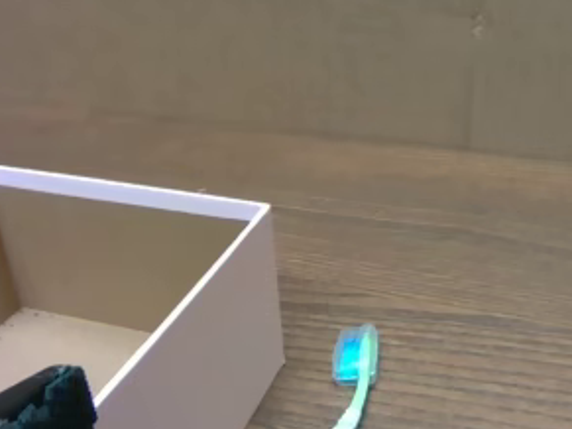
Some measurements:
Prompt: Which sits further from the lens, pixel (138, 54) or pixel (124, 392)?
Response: pixel (138, 54)

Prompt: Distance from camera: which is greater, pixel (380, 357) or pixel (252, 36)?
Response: pixel (252, 36)

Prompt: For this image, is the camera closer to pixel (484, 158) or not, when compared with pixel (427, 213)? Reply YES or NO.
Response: NO

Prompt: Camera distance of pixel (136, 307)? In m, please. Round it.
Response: 0.41 m

